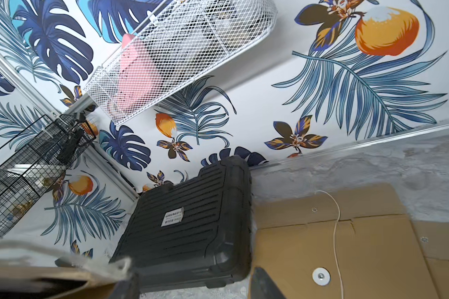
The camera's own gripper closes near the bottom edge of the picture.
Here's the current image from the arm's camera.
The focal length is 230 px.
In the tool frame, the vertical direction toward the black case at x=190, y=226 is down.
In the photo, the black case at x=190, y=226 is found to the left of the gripper.
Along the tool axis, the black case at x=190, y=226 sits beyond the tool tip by 31 cm.
